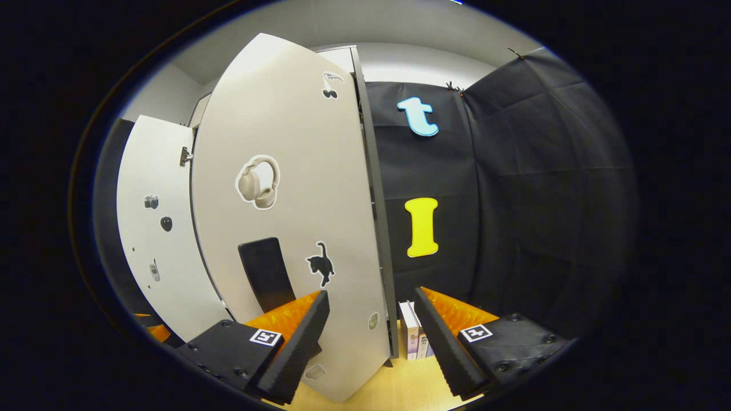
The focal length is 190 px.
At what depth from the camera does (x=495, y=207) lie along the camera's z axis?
76.8 centimetres

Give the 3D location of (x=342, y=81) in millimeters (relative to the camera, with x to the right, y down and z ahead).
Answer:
(-46, -282, 267)

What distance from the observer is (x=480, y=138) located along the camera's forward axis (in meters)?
0.792

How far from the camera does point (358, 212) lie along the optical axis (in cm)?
28.3

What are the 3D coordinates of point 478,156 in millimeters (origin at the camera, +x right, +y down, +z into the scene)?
(625, -339, 837)

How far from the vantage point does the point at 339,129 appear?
0.843 feet

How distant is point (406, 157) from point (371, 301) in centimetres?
72.0

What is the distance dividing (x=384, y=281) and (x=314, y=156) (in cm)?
27.8

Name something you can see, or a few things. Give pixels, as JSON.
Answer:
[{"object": "black cloth wall", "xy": [531, 188]}, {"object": "tall white cabinet doors", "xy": [297, 205]}]

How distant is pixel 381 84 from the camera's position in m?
0.803

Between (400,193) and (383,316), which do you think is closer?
(383,316)

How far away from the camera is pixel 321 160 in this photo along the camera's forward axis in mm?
224

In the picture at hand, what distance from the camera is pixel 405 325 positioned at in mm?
427

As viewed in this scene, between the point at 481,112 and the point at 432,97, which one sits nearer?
the point at 481,112

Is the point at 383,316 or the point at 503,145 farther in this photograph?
the point at 503,145

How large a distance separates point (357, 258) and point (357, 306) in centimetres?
9.7

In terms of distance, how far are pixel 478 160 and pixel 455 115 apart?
1.105 ft

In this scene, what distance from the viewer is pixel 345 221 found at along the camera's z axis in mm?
256
